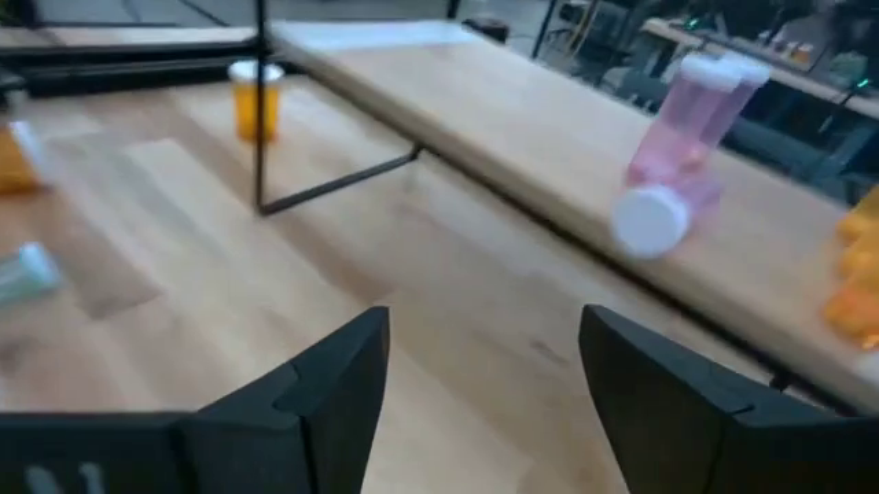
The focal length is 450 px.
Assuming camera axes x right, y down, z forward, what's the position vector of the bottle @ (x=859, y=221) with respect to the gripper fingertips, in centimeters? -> 22.2, -3.4, 13.9
